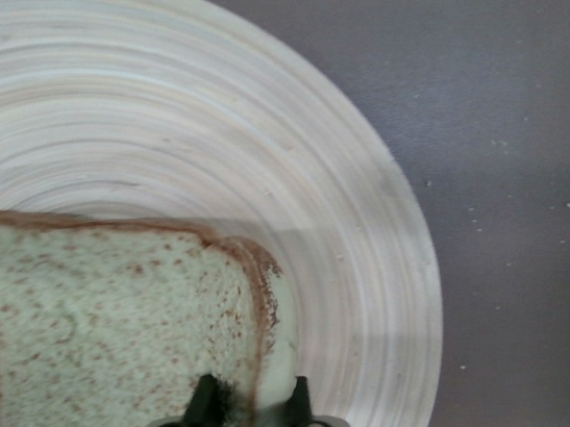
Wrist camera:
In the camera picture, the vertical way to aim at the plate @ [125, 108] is up.
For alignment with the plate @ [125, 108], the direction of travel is left.
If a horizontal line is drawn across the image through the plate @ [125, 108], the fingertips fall below it.
